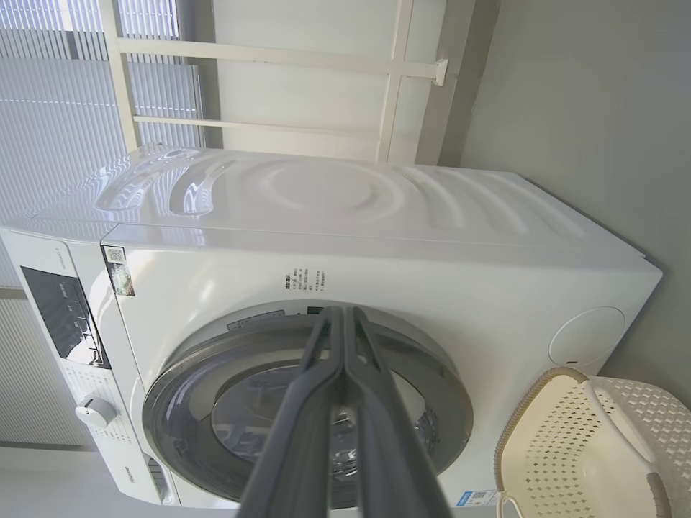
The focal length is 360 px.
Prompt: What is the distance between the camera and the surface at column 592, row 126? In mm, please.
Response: Approx. 561 mm.

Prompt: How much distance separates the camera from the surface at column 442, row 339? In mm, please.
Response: Approx. 451 mm.

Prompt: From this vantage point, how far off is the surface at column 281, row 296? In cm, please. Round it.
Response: Approx. 40 cm.

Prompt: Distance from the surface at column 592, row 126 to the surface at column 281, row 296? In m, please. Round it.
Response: Approx. 0.56 m.

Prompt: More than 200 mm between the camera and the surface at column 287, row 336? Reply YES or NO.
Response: YES.

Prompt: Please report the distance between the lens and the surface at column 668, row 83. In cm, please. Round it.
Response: Approx. 43 cm.

